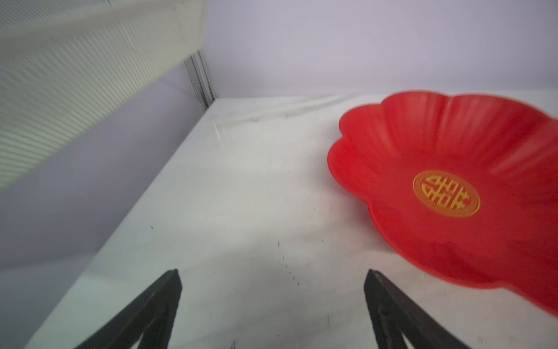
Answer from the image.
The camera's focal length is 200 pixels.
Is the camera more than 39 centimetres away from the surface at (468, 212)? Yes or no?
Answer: No
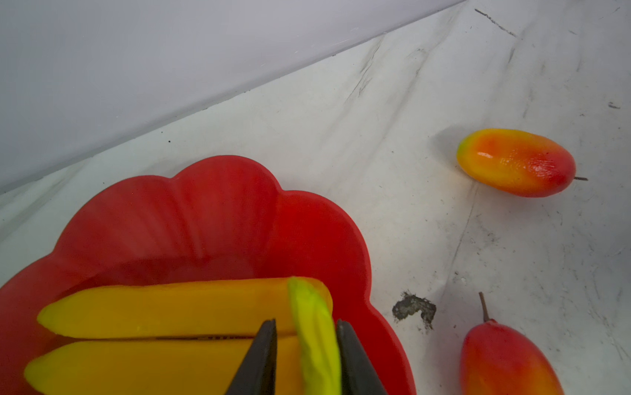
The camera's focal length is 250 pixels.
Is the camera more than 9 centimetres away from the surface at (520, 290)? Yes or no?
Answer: Yes
